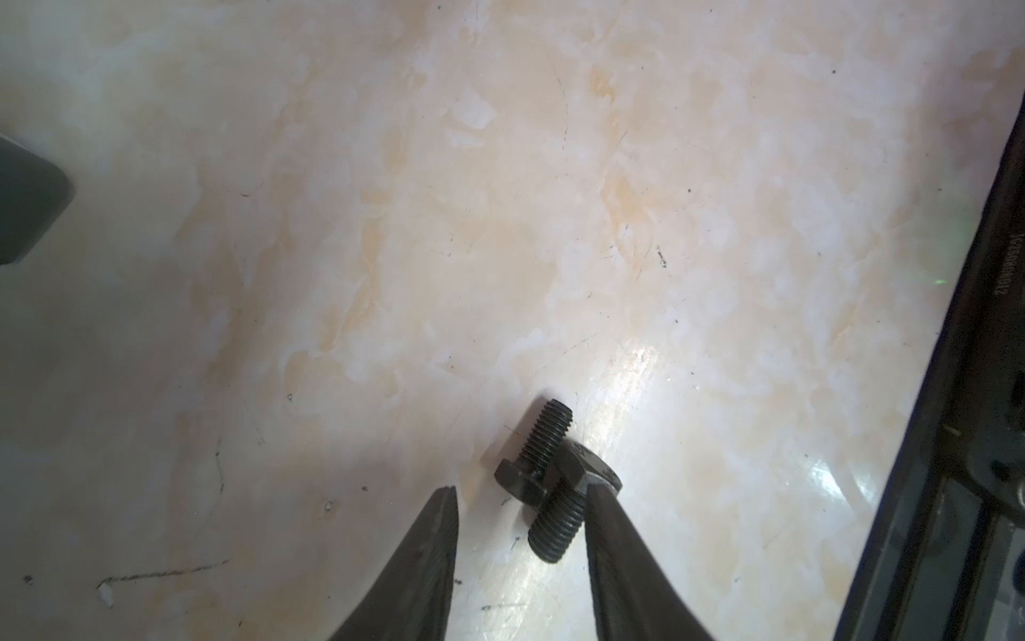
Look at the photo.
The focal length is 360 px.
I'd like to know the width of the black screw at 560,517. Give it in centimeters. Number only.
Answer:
1.3
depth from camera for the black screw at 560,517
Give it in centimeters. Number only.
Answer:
11.6
